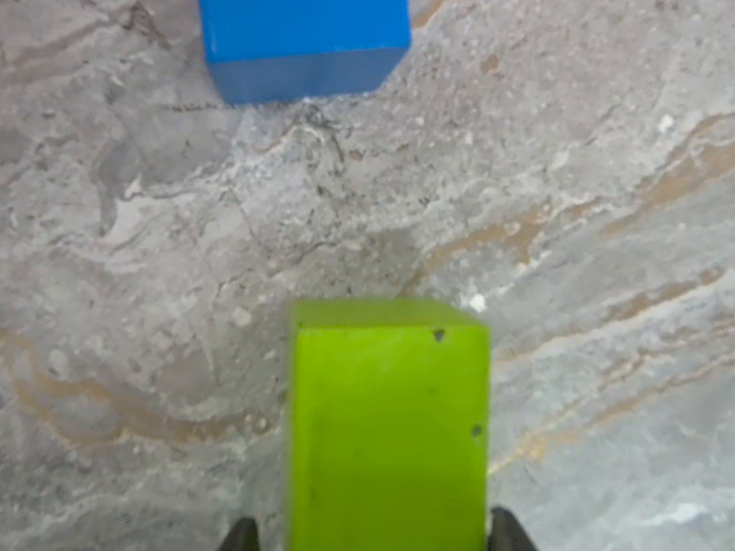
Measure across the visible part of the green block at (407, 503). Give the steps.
Actual span ≈ 3.0 cm
Endpoints: (290, 503), (485, 504)
Span in pixels = √((485 - 290)² + (504 - 503)²) = 195 px
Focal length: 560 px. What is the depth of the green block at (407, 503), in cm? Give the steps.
Distance = focal length × actual span / span in pixels = 560 × 3.0 / 195 = 8.6 cm
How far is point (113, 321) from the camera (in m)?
0.10
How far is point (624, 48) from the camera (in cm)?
12.5
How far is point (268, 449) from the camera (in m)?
0.11
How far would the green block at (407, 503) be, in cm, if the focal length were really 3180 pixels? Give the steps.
Distance = focal length × actual span / span in pixels = 3180 × 3.0 / 195 = 48.9 cm
